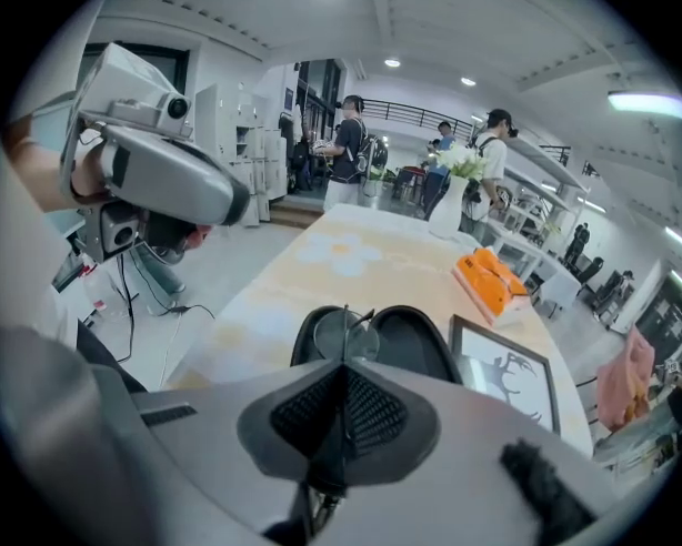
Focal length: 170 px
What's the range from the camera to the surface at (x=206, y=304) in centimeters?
It's about 109.5 centimeters away.
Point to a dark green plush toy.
I can't see the dark green plush toy here.
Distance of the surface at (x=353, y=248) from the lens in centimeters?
About 37.7 centimeters from the camera.
